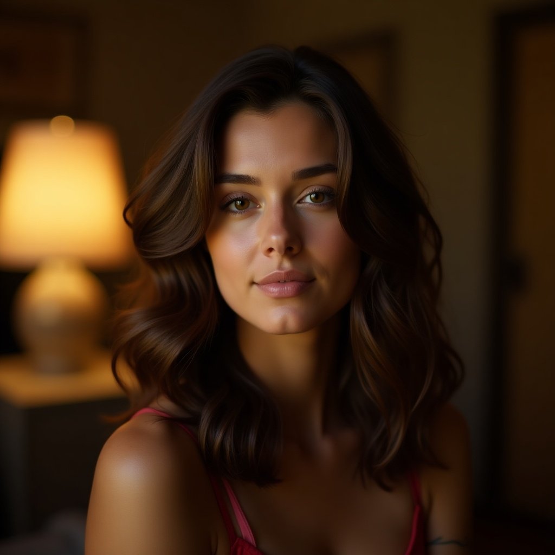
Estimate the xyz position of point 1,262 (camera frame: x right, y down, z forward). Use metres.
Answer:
(-1.07, -0.06, 2.82)

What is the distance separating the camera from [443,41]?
347cm

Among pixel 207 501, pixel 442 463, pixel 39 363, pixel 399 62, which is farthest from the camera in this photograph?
pixel 399 62

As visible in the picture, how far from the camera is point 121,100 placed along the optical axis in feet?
13.8

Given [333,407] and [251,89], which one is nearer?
[251,89]

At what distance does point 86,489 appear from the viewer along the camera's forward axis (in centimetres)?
268

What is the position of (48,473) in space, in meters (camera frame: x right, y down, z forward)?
(-0.82, 0.70, 2.60)

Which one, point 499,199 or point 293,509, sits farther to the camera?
point 499,199

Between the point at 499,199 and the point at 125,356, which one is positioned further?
the point at 499,199

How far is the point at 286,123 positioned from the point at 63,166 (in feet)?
6.47

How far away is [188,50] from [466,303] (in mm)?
2328

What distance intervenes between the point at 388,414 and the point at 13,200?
6.73ft

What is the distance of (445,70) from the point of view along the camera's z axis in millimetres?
3475

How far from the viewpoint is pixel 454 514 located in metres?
1.25

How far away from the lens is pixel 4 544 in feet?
5.12

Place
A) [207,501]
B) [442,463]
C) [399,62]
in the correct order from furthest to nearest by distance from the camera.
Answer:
[399,62] → [442,463] → [207,501]

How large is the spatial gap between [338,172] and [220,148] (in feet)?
0.59

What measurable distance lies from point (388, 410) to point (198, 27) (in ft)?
12.4

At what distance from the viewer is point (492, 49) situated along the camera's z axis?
10.7 feet

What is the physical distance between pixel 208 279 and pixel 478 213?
2476 millimetres

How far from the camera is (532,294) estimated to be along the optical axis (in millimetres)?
3248

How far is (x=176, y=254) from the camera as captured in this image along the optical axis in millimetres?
1116

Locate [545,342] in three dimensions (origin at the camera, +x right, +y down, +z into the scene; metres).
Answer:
(1.19, 0.29, 3.21)
